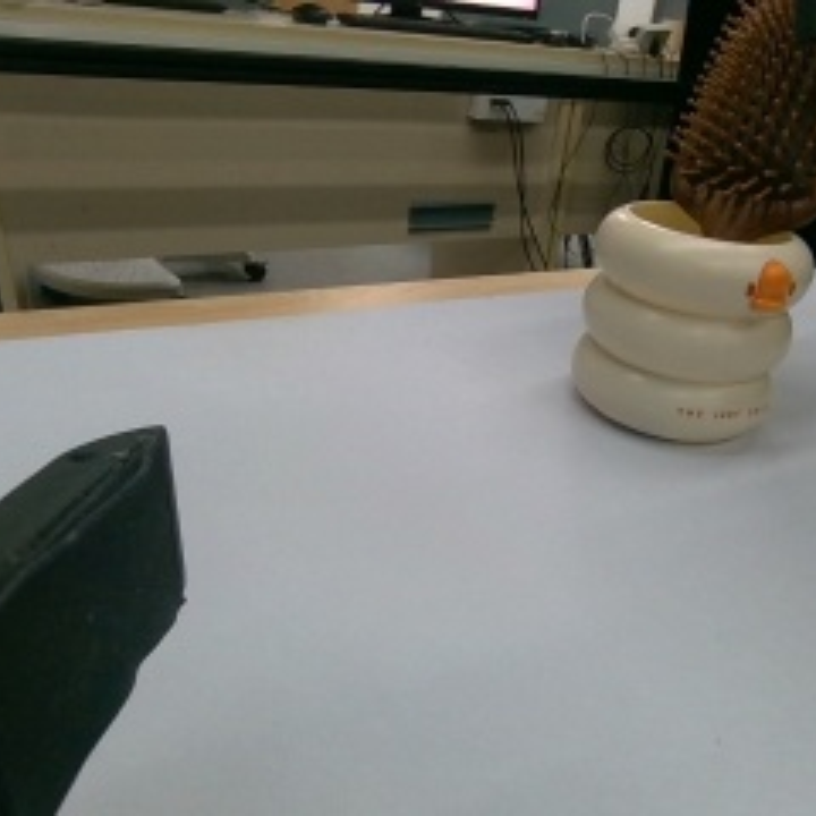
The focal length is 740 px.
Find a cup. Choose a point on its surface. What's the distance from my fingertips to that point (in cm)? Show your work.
Where the fingertips would meet: at (513, 457), depth ≈ 11.4 cm
Cup: at (685, 321), depth ≈ 33.2 cm
Ahead = object depth - fingertip depth = 33.2 - 11.4 = 21.8 cm
Right of the fingertips ≈ 9.6 cm
Down from the fingertips ≈ -4.7 cm
Straight-line distance = √(ahead² + right² + down²) = √(21.8² + 9.6² + (-4.7)²) = 24.3 cm
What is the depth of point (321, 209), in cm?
151.6
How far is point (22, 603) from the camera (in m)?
0.06
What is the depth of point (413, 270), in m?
1.94
